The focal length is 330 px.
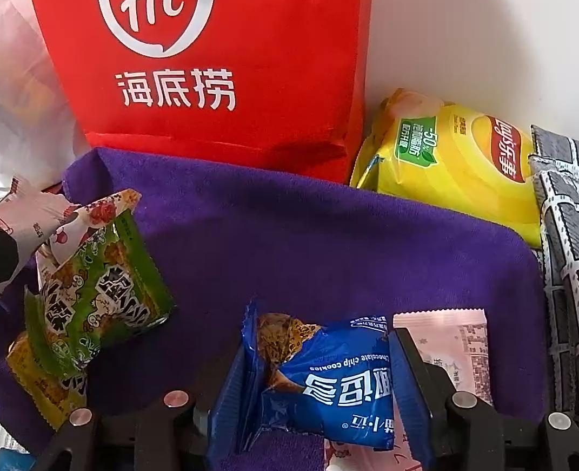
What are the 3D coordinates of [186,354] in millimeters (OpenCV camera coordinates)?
(-58, 64, 169)

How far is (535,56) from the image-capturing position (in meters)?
0.185

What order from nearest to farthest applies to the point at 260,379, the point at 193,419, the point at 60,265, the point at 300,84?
the point at 193,419, the point at 260,379, the point at 60,265, the point at 300,84

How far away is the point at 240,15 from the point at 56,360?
182 mm

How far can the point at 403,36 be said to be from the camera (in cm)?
21.7

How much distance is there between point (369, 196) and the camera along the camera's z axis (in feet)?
0.624

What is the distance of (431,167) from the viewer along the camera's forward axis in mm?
194

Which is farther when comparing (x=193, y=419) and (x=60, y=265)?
(x=60, y=265)

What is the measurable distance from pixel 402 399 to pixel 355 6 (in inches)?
5.94

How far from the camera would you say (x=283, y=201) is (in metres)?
0.207

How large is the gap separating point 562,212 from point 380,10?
19.2cm

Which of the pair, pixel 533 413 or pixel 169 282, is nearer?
pixel 533 413

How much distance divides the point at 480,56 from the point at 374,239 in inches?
7.01

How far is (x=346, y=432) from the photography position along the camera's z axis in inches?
3.53

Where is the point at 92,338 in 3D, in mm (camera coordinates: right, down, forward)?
(-89, 44, 125)

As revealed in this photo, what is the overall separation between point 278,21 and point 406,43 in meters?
0.141

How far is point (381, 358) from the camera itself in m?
0.102

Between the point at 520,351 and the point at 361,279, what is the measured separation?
3.85 inches

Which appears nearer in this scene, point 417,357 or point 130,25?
point 417,357

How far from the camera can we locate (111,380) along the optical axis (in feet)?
0.523

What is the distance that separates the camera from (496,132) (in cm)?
20.7

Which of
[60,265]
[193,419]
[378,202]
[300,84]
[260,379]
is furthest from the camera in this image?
[378,202]

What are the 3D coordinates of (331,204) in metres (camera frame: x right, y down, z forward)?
(0.025, -0.018, 0.197)
